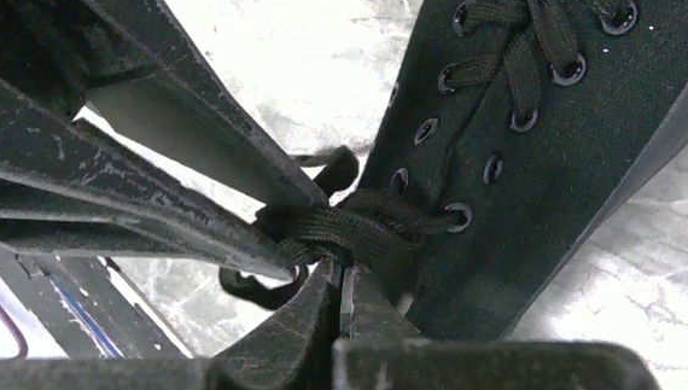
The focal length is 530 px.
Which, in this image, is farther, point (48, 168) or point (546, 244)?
point (546, 244)

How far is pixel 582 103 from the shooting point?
133 millimetres

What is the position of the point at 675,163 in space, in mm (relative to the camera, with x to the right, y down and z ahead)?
(102, -10, 156)

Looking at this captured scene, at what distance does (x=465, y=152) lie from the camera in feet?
0.43

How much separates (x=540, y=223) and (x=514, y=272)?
1.8 cm

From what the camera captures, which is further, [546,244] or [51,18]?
[546,244]

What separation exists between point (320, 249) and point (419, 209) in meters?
0.03

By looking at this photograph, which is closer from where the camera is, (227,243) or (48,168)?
(48,168)

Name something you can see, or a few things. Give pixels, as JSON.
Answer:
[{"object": "lace knot", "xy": [343, 232]}]

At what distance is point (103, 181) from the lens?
103 millimetres

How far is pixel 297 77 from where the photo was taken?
0.24 m

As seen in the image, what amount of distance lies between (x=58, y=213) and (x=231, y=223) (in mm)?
36

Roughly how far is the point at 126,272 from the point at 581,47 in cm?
32.2

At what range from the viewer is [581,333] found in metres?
0.18

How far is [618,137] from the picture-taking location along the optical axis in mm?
133

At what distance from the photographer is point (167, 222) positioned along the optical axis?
0.11 m

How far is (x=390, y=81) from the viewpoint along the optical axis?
0.21 meters

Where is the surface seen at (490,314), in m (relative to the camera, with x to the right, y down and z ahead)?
(0.047, 0.038, 0.165)
